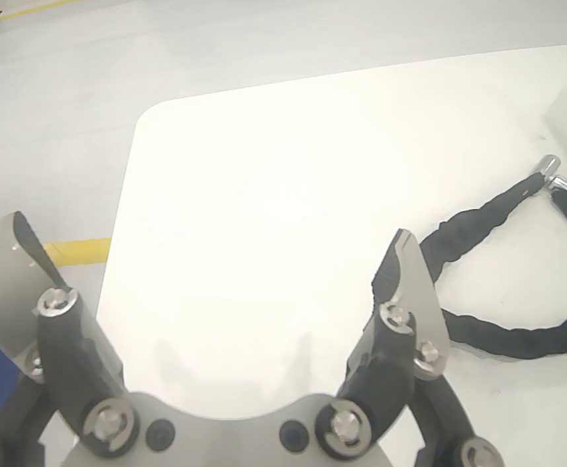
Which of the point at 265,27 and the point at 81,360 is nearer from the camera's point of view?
the point at 81,360

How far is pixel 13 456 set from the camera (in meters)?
0.061

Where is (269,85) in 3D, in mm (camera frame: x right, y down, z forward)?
(-21, -227, 474)

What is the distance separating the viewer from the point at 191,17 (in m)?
1.932

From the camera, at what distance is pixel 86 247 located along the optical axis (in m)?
1.175

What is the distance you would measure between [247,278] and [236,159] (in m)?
0.166

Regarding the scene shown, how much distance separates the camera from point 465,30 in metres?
1.724

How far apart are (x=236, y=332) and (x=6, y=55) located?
2.930 meters

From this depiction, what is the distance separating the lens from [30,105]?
157.7 centimetres

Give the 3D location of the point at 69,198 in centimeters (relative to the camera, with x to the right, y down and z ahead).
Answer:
(-93.7, -15.0, 125.0)

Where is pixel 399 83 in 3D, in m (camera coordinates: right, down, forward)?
(0.165, -0.215, 0.464)

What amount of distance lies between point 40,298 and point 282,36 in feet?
6.655

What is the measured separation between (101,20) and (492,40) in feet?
8.195

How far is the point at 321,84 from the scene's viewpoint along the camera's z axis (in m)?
0.469

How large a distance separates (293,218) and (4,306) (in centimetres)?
30.4

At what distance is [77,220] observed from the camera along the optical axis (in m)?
1.198

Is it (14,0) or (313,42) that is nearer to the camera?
(313,42)

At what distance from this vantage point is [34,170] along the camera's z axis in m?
1.328

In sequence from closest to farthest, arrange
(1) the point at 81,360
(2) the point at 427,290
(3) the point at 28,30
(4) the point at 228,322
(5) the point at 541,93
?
1. (1) the point at 81,360
2. (2) the point at 427,290
3. (4) the point at 228,322
4. (5) the point at 541,93
5. (3) the point at 28,30

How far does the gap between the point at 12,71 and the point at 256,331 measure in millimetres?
2633

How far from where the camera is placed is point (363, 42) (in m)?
1.690

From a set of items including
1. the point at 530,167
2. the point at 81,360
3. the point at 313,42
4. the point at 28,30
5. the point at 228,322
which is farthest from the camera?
the point at 28,30
